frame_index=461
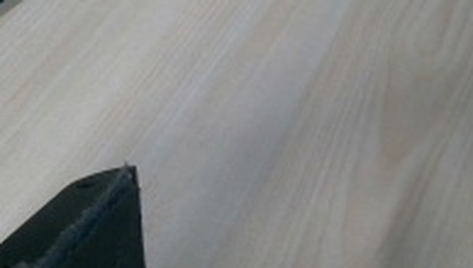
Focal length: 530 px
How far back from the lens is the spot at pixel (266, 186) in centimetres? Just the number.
16.5

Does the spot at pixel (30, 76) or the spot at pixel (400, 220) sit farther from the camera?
spot at pixel (30, 76)

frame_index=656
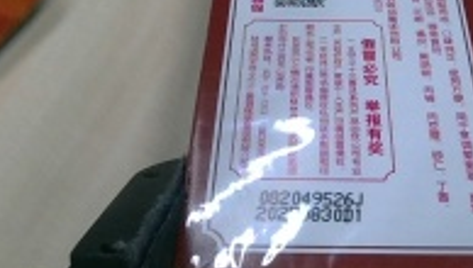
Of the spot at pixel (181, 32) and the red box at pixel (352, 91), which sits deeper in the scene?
spot at pixel (181, 32)

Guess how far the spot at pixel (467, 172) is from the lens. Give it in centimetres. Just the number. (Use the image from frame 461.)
16.5

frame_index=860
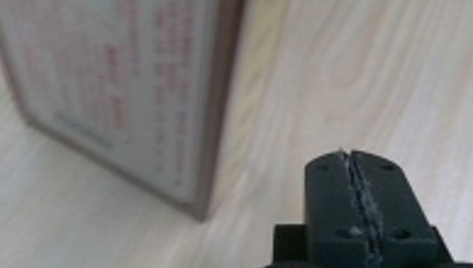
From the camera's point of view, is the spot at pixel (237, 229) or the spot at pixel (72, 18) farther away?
spot at pixel (237, 229)

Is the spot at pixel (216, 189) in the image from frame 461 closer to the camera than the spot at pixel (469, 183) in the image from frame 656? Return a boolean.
False

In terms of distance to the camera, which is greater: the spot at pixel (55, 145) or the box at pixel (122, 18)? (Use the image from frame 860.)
spot at pixel (55, 145)

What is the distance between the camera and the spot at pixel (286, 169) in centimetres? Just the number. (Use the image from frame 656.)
8.1

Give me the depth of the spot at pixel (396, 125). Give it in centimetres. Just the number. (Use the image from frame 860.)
16.7

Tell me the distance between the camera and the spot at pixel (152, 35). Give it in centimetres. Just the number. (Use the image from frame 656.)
15.1

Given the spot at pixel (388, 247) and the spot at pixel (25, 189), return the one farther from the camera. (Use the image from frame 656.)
spot at pixel (25, 189)

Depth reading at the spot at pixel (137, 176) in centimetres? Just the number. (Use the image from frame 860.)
14.4

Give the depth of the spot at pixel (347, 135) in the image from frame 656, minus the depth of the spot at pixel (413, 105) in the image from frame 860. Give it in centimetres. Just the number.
-8.8

